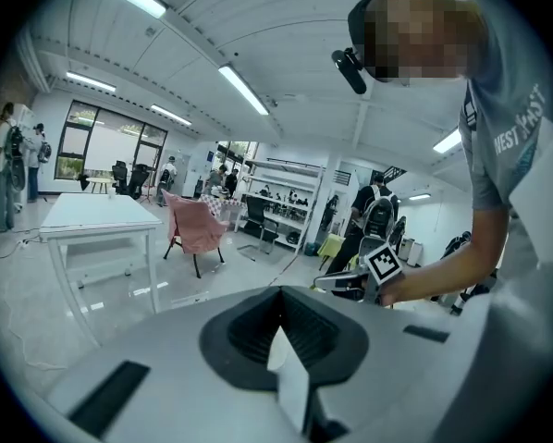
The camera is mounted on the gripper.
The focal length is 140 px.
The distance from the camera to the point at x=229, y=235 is 2.90 m.
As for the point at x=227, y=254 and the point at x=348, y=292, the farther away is the point at x=227, y=254.
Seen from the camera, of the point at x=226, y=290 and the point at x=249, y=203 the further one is the point at x=249, y=203.
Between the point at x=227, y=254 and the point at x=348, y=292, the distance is 2.07 m.
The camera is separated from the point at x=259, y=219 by 2.36 m.
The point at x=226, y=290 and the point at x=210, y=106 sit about 3.88 m from each other.
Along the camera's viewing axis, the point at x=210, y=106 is 2.60 m out.
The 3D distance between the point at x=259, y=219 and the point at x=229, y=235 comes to 0.96 m.
